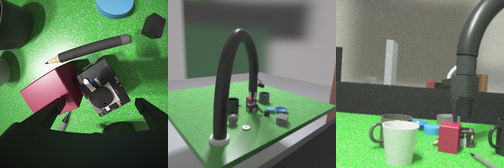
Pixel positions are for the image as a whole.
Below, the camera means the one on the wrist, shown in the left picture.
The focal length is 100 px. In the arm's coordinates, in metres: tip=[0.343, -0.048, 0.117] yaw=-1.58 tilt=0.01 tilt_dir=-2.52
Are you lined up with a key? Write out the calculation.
Key: at (99, 95)
Spot straight below the gripper: (100, 93)
Error right in the image ≈ -0.001 m
Error up in the image ≈ -0.003 m
Image right, in the arm's axes = (cos(yaw), sin(yaw)) = (cos(-1.58), sin(-1.58)) = (-0.009, -1.000)
Image up, in the arm's axes = (-sin(yaw), cos(yaw)) = (1.000, -0.009)
Move = error right × image right + error up × image up = -0.001 × (-0.009, -1.000) + (-0.003) × (1.000, -0.009) = (-0.003, 0.001) m
New position = tip + move = (0.343, -0.048) + (-0.003, 0.001) = (0.340, -0.047) m
Length of the move = √((-0.003)² + 0.001²) = 0.003 m
Lined up (within 0.02 m)? 0.003 < 0.02, so yes
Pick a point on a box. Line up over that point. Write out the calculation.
Box: at (101, 79)
Spot straight below the gripper: (100, 93)
Error right in the image ≈ 0.003 m
Error up in the image ≈ 0.017 m
Image right, in the arm's axes = (cos(yaw), sin(yaw)) = (cos(-1.58), sin(-1.58)) = (-0.009, -1.000)
Image up, in the arm's axes = (-sin(yaw), cos(yaw)) = (1.000, -0.009)
Move = error right × image right + error up × image up = 0.003 × (-0.009, -1.000) + 0.017 × (1.000, -0.009) = (0.017, -0.003) m
New position = tip + move = (0.343, -0.048) + (0.017, -0.003) = (0.360, -0.051) m
Length of the move = √(0.017² + (-0.003)²) = 0.017 m
Lined up before the move (within 0.02 m)? 0.017 < 0.02, so yes
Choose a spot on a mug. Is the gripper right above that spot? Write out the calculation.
Mug: at (9, 28)
Spot straight below the gripper: (100, 93)
Error right in the image ≈ -0.124 m
Error up in the image ≈ 0.093 m
Image right, in the arm's axes = (cos(yaw), sin(yaw)) = (cos(-1.58), sin(-1.58)) = (-0.009, -1.000)
Image up, in the arm's axes = (-sin(yaw), cos(yaw)) = (1.000, -0.009)
Move = error right × image right + error up × image up = -0.124 × (-0.009, -1.000) + 0.093 × (1.000, -0.009) = (0.094, 0.123) m
New position = tip + move = (0.343, -0.048) + (0.094, 0.123) = (0.437, 0.075) m
Length of the move = √(0.094² + 0.123²) = 0.155 m
Lined up (within 0.02 m)? 0.155 ≥ 0.02, so no
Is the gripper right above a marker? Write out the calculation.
Marker: at (91, 48)
Spot straight below the gripper: (100, 93)
Error right in the image ≈ -0.012 m
Error up in the image ≈ 0.054 m
Image right, in the arm's axes = (cos(yaw), sin(yaw)) = (cos(-1.58), sin(-1.58)) = (-0.009, -1.000)
Image up, in the arm's axes = (-sin(yaw), cos(yaw)) = (1.000, -0.009)
Move = error right × image right + error up × image up = -0.012 × (-0.009, -1.000) + 0.054 × (1.000, -0.009) = (0.054, 0.012) m
New position = tip + move = (0.343, -0.048) + (0.054, 0.012) = (0.397, -0.036) m
Length of the move = √(0.054² + 0.012²) = 0.055 m
Lined up (within 0.02 m)? 0.055 ≥ 0.02, so no
